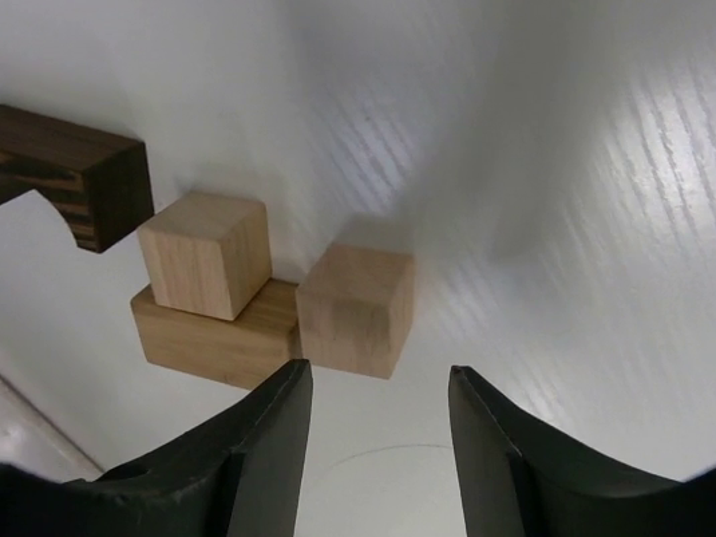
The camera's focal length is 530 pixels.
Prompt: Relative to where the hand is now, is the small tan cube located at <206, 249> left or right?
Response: Left.

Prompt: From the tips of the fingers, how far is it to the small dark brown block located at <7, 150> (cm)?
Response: Roughly 13.2 centimetres.

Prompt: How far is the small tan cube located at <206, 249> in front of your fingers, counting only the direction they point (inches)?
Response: Roughly 1.4 inches.

